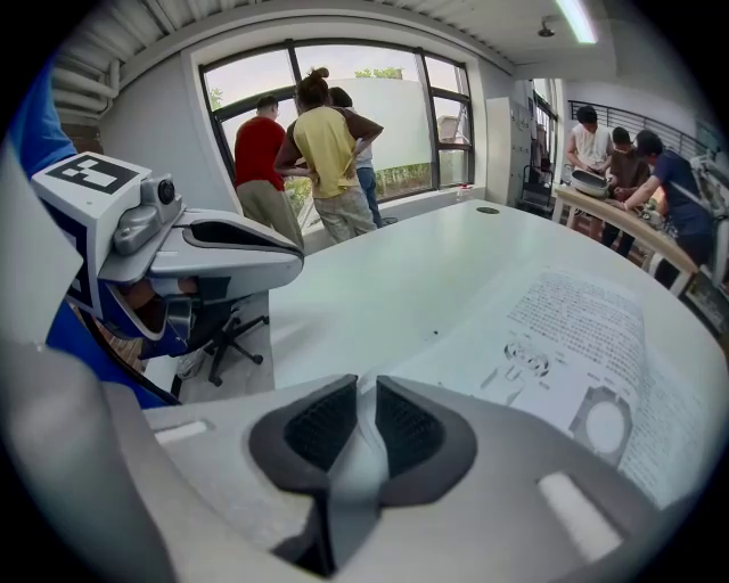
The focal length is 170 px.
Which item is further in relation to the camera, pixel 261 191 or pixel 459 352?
pixel 261 191

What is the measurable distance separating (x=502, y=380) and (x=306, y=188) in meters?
2.351

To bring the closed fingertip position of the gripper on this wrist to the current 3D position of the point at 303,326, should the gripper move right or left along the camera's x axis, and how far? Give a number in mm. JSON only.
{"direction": "left", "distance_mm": 62}

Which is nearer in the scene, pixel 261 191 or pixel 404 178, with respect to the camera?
pixel 261 191

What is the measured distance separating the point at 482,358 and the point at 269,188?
145.8 cm

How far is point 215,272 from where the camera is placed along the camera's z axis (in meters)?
0.084

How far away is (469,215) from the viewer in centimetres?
34.7

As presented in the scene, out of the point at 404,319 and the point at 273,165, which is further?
the point at 273,165

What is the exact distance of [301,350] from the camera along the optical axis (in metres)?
0.159

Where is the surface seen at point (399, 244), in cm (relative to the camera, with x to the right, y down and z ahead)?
(5.8, -8.3, 28.9)

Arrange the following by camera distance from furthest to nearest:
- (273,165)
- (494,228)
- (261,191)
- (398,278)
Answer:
(261,191), (273,165), (494,228), (398,278)

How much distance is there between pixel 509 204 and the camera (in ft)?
7.207

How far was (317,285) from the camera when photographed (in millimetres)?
237

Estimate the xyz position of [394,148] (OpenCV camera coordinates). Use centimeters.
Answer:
(37.8, -187.3, 183.5)

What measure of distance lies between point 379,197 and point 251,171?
1.673m

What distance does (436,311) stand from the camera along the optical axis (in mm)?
168

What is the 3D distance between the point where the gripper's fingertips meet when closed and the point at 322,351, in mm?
59

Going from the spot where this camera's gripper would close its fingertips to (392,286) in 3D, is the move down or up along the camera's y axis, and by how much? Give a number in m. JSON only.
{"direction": "up", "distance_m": 0.060}

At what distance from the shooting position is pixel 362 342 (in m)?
0.157

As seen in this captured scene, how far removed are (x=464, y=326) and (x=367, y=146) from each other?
3.537 ft

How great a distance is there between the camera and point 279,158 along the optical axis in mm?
784

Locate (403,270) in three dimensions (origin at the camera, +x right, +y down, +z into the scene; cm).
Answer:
(5.2, -3.0, 23.1)

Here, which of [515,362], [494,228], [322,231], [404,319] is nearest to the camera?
[515,362]

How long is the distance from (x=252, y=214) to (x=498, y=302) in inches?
60.75

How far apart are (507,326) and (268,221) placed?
155.3 cm

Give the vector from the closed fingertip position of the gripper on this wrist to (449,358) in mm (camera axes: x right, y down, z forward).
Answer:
(76, 1, 21)

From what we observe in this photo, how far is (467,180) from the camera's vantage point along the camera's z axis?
2.532 metres
